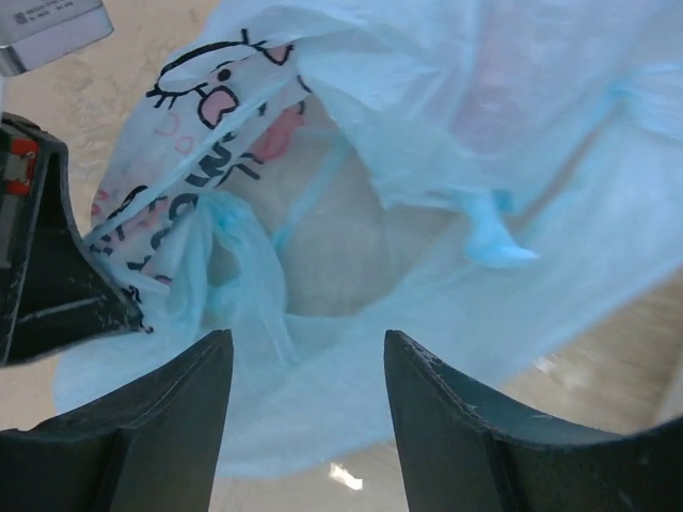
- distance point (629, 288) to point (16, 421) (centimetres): 45.0
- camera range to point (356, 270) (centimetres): 31.7
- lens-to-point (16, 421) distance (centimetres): 35.0
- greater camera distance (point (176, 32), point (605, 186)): point (176, 32)
